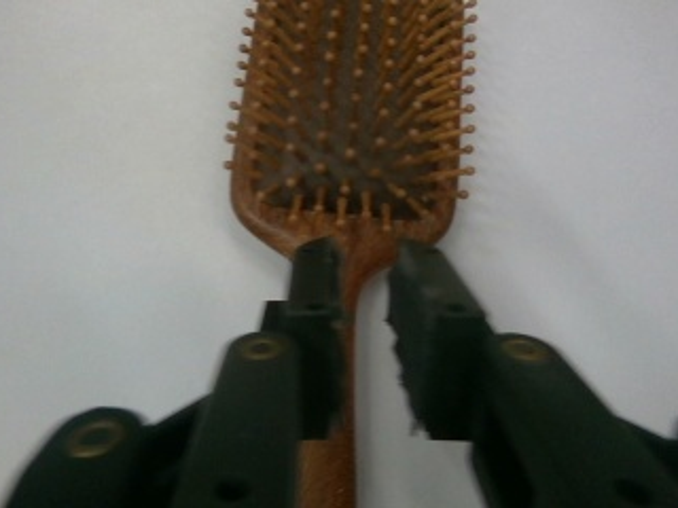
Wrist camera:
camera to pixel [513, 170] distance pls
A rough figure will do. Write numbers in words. Seven inches
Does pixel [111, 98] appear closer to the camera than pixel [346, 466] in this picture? No
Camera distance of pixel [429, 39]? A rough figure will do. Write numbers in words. Seven inches
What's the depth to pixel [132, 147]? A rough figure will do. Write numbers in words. Seven inches
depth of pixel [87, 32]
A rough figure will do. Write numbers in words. Seven inches
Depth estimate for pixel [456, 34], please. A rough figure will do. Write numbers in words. Seven inches
